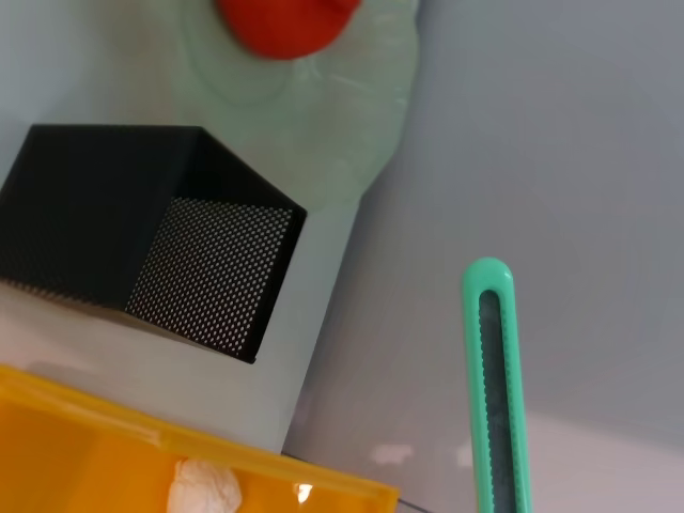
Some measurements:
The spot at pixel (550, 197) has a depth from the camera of 441 millimetres.
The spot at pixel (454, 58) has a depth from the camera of 520 millimetres.
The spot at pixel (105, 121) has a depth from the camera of 320 millimetres.
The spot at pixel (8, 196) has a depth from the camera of 279 millimetres.
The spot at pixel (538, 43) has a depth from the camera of 483 millimetres.
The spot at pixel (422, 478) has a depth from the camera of 427 millimetres.
